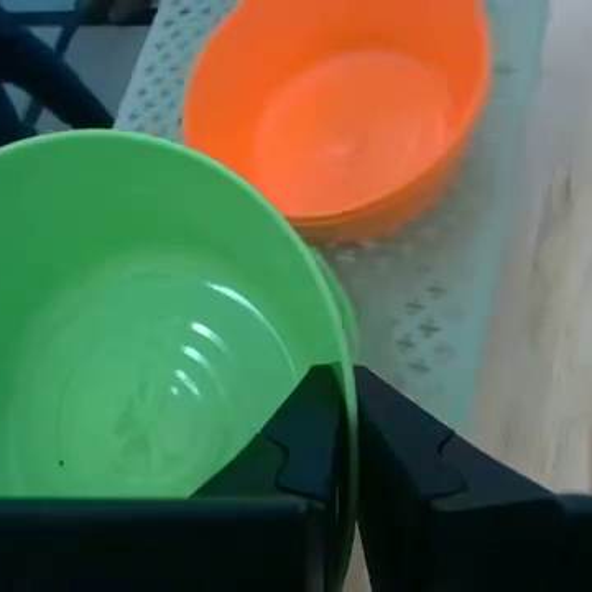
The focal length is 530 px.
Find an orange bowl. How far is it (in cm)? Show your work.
Pixel: (339, 87)
Edges: (185, 120), (477, 120)
Size in pixels = 477 - 185 = 292 px
Real size ~ 12.1 cm
Depth = focal length * real size / size in pixels = 530 * 12.1 / 292 = 22.0 cm
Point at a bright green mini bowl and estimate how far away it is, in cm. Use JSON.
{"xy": [83, 321], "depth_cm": 15.2}
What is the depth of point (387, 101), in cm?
22.8
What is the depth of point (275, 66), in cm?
24.9
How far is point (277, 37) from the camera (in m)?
0.244
